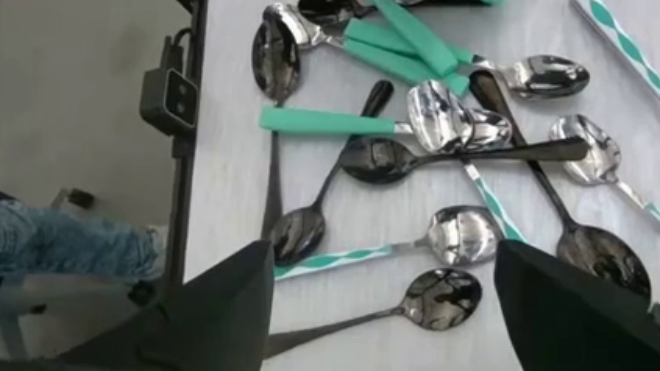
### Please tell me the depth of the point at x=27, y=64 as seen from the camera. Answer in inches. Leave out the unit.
71.8

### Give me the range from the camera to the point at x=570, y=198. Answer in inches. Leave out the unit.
13.4

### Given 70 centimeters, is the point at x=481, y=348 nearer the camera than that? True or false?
True.

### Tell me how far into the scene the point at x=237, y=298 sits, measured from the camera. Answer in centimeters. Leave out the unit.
8.0

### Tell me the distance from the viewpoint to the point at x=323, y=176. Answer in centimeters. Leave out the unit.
39.9

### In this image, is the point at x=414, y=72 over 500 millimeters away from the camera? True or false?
False.

